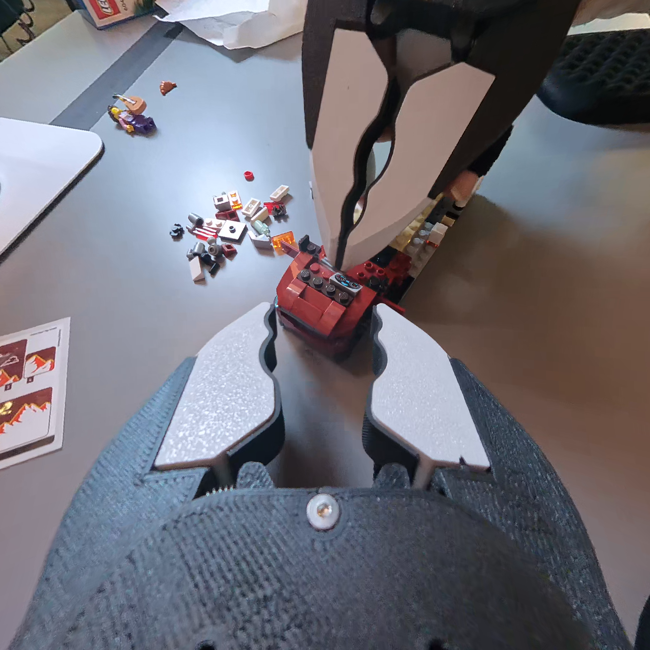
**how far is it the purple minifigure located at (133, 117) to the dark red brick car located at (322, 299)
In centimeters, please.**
Just about 28.7 cm.

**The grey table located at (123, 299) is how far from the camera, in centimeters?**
Looks like 18.5 cm.

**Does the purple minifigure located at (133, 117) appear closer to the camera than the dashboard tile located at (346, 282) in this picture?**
No

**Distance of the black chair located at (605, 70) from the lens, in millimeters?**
I'd say 246 mm.

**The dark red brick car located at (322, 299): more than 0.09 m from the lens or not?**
Yes

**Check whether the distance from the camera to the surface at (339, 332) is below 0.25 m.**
Yes

